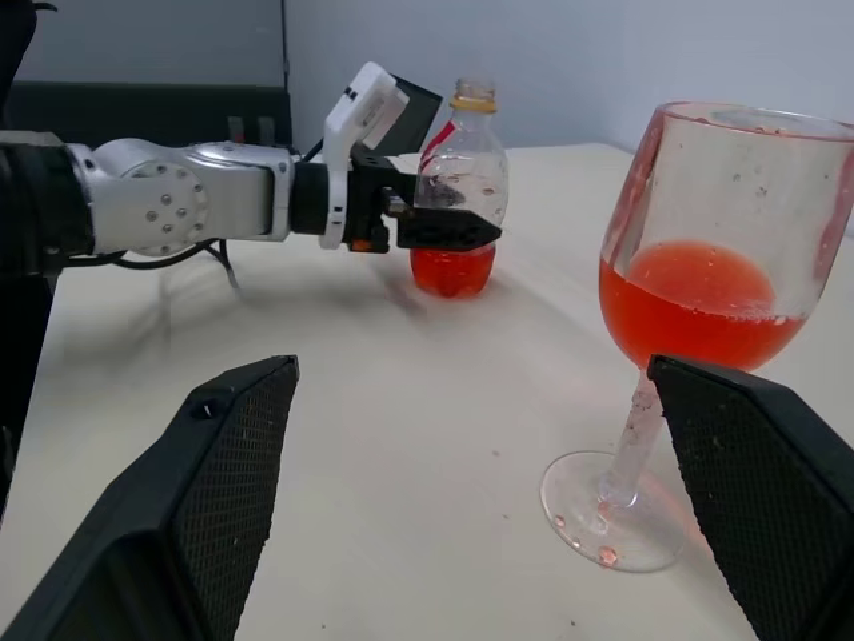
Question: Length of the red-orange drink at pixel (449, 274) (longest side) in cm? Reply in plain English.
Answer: Probably 5.8 centimeters.

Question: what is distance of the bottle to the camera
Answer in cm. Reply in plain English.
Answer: Its depth is about 34.4 centimeters.

